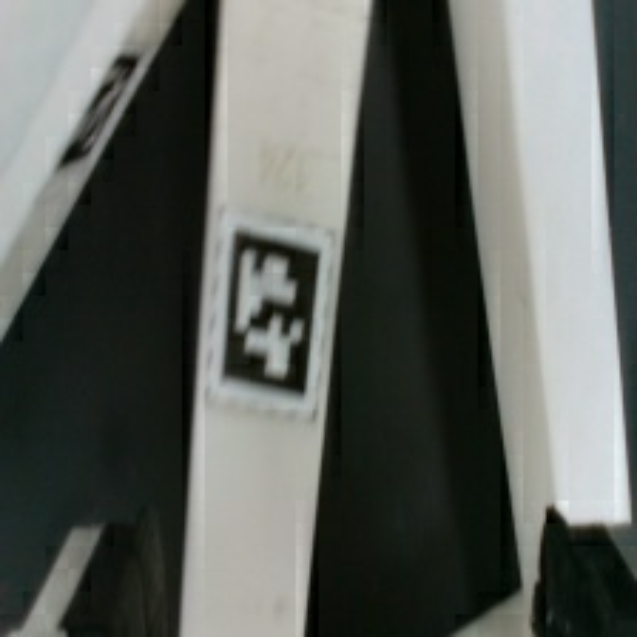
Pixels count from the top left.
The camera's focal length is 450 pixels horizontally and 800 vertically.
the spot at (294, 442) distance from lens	0.11 meters
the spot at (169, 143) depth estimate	0.12 meters
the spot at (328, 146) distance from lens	0.10 meters
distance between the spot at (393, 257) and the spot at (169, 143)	0.07 meters
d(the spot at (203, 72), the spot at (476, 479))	0.11 meters
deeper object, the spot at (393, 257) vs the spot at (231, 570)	the spot at (393, 257)
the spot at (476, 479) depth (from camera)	0.15 meters
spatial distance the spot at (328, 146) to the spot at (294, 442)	0.04 meters
